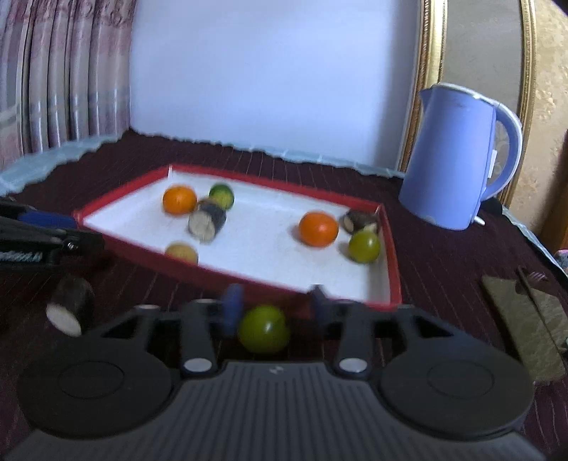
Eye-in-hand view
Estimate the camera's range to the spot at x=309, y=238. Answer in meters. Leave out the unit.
0.264

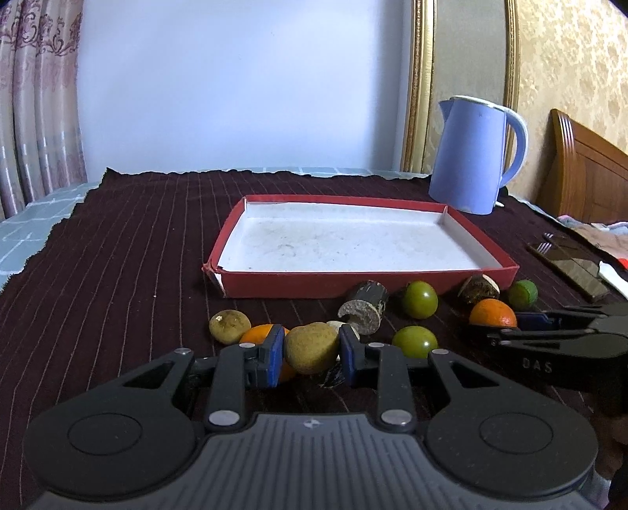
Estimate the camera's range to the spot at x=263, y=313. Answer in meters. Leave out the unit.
0.240

